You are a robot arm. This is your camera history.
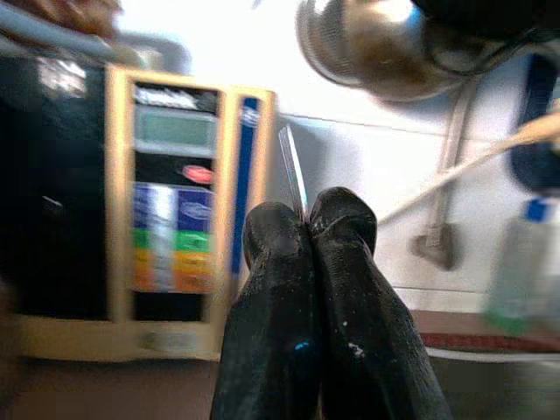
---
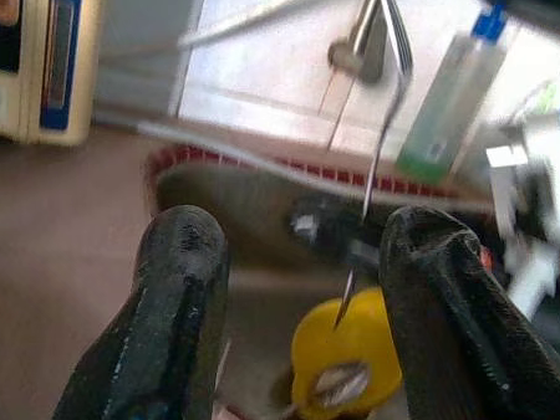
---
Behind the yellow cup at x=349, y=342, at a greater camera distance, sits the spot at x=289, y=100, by 9.9cm.
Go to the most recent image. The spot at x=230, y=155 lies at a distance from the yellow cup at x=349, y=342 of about 21.3cm.
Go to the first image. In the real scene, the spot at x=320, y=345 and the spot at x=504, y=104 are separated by 56.0cm, point to point.
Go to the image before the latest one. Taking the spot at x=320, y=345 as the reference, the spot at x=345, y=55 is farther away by 35.3cm.
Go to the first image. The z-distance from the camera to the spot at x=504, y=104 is 49.6cm.
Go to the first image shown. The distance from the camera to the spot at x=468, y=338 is 49.4cm.
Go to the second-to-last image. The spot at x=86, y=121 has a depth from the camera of 28.8cm.
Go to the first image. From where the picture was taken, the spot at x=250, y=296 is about 6.4cm away.
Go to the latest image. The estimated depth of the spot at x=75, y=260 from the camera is 28.6cm.
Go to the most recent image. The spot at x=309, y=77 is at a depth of 56.8cm.
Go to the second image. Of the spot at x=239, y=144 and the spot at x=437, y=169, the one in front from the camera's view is the spot at x=239, y=144.
